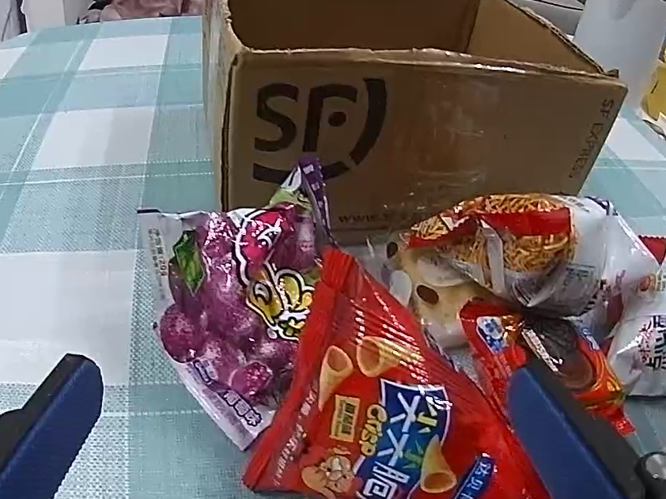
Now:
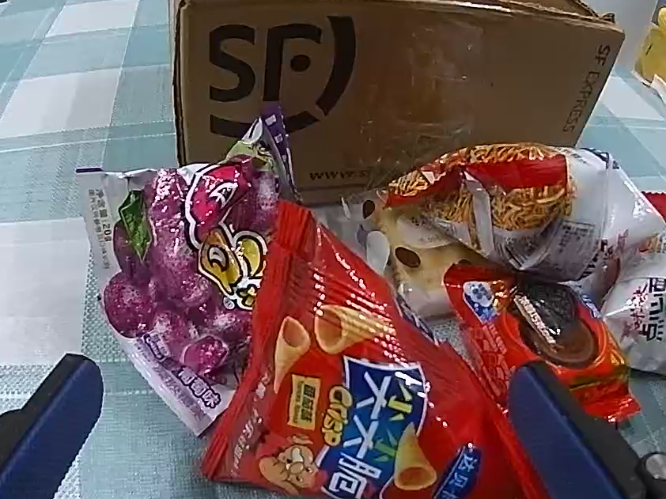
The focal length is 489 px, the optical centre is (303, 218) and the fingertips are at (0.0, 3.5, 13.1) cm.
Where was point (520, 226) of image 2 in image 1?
[528, 268]
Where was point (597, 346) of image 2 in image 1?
[595, 374]
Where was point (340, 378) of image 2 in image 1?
[377, 397]
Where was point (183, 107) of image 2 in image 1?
[229, 155]
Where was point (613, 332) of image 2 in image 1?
[616, 364]
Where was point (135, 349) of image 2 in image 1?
[186, 372]
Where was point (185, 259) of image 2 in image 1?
[236, 294]
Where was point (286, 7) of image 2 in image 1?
[327, 69]
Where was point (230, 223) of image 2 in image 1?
[273, 262]
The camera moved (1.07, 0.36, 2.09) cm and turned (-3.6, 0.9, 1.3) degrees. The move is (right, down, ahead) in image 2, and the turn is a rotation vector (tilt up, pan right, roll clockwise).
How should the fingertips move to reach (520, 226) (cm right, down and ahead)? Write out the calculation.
Match in image 1: (528, 268)
Lens distortion: too large to triangulate
Depth by eye ≈ 14.8 cm
Right of the camera ≈ 7.1 cm
Down from the camera ≈ 0.3 cm
Offset = (right, down, depth) - fingertips = (7.1, 0.3, 14.8) - (0.0, 3.5, 13.1) = (7.1, -3.2, 1.7) cm
Would the fingertips close on that exact spot? no
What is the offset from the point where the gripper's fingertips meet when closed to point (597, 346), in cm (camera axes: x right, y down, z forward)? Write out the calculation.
Match in image 1: (595, 374)
Lens distortion: too large to triangulate
Depth by eye ≈ 14.3 cm
Right of the camera ≈ 10.2 cm
Down from the camera ≈ 4.5 cm
Offset = (right, down, depth) - fingertips = (10.2, 4.5, 14.3) - (0.0, 3.5, 13.1) = (10.2, 1.0, 1.2) cm
Would the fingertips close on that exact spot? no
